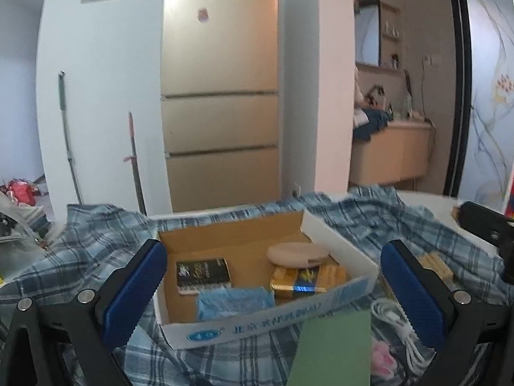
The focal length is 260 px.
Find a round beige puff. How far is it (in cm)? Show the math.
Position in the image: (298, 255)
Opposite edges: (266, 255), (330, 255)
Apparent size = 330 − 266 = 64 px
Actual size ≈ 8.1 cm
Depth = focal length × actual size / apparent size = 260 × 8.1 / 64 = 32.9 cm
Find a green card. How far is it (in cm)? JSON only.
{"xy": [333, 353], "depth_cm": 16.9}
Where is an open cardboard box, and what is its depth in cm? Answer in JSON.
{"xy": [266, 320], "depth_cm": 21.1}
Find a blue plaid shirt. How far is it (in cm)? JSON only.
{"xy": [65, 261], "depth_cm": 22.8}
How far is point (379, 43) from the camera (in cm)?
185.1
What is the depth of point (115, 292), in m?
0.07
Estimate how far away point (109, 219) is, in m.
0.38
